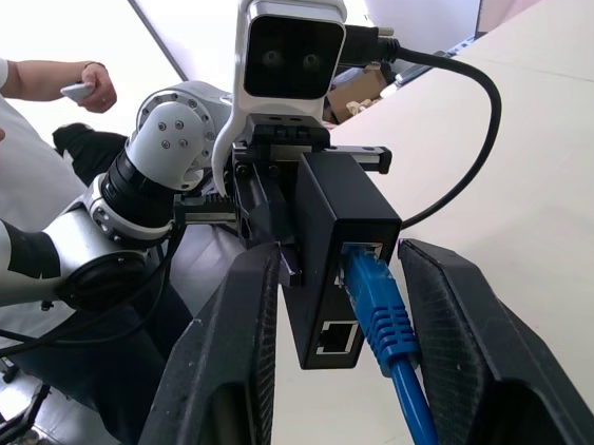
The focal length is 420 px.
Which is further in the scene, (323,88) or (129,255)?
(129,255)

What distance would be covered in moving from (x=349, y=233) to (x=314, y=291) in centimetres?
2.3

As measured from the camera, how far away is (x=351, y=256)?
11.1 centimetres

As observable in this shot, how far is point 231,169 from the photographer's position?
0.204m

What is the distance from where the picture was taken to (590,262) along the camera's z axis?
0.798 feet

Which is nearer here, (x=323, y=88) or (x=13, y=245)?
(x=323, y=88)

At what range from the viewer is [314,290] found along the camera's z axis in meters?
0.120

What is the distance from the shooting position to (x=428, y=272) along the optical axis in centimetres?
7.8

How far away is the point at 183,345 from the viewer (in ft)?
0.212

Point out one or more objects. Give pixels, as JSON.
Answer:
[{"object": "blue Ethernet cable", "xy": [379, 306]}]

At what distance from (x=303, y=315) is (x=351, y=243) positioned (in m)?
0.035

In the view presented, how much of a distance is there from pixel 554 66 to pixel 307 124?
1.272ft

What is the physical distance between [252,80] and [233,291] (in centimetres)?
12.2

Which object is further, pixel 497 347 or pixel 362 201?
pixel 362 201

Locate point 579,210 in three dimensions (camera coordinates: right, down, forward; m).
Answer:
(0.189, -0.008, 0.275)

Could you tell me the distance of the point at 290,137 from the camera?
17.3cm

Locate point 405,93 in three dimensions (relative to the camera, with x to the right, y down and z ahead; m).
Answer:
(0.159, -0.190, 0.606)

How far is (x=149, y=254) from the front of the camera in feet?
1.067
